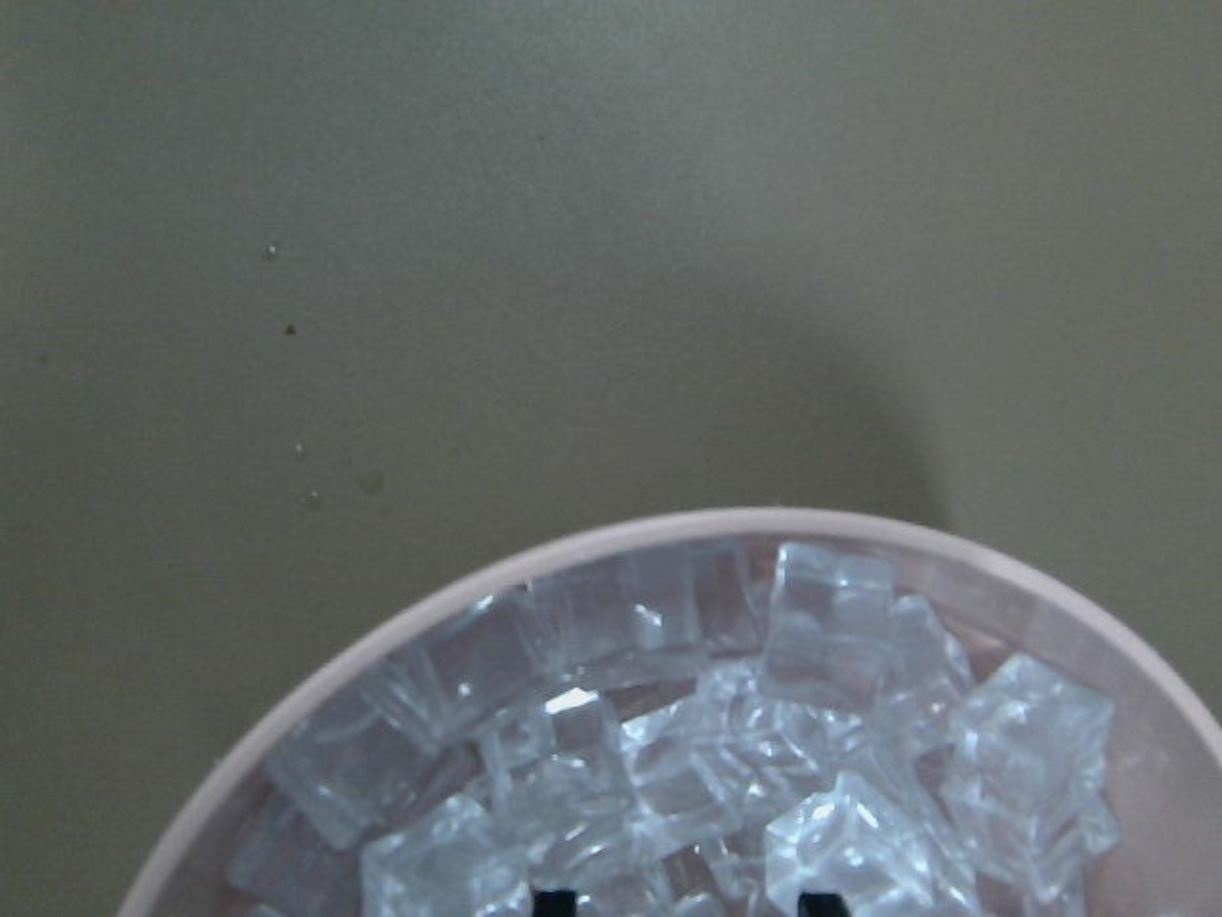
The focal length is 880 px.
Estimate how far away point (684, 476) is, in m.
0.225
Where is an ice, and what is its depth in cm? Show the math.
Location: (455, 864)
Opposite edges: (361, 855), (524, 855)
Apparent span = 524 - 361 = 163 px
Physical span ≈ 3.0 cm
Distance = focal length · physical span / apparent span = 880 · 3.0 / 163 = 16.2 cm
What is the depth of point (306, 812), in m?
0.147
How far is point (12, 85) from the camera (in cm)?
19.5
